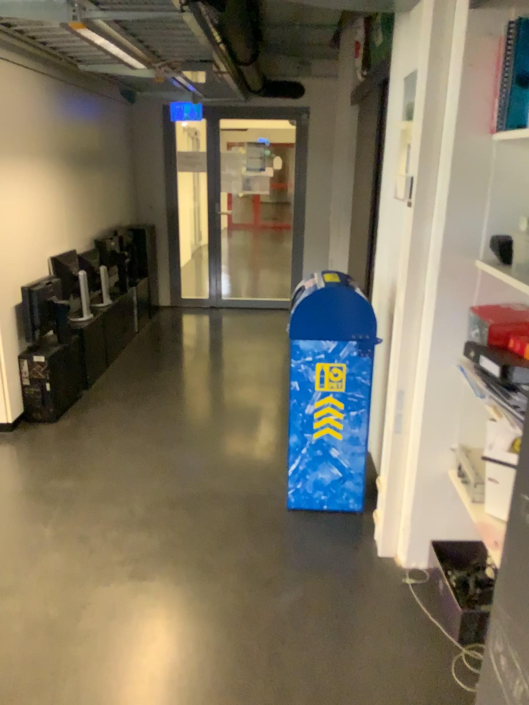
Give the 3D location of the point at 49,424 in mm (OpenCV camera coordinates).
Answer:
(-1324, 492, 3572)

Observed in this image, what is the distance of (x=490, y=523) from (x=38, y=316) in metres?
2.84

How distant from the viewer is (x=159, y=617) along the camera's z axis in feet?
6.78

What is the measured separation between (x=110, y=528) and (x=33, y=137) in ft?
7.84

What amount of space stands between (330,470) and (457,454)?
710mm

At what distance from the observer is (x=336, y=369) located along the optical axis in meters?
2.48

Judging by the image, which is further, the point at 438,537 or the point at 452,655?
the point at 438,537

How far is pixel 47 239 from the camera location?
3.80 metres

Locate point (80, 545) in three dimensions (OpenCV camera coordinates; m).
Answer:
(-0.78, 0.85, 2.44)

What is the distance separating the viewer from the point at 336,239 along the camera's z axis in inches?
196

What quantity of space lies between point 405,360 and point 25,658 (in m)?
1.65

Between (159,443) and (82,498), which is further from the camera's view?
(159,443)

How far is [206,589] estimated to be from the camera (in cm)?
220

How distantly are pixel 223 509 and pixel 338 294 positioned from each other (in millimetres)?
1146

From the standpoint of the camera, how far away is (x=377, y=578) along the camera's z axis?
89.4 inches

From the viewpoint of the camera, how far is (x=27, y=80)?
3391 mm

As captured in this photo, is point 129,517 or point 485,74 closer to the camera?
point 485,74

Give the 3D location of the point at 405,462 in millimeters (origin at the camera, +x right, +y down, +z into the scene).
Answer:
(553, 461, 2252)

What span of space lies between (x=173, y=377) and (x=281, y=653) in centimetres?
265

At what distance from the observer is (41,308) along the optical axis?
3592 mm

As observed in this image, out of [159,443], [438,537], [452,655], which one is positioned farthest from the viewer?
[159,443]

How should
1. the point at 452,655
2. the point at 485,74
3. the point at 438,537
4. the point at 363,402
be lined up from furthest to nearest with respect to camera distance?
the point at 363,402 → the point at 438,537 → the point at 452,655 → the point at 485,74

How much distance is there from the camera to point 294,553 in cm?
242
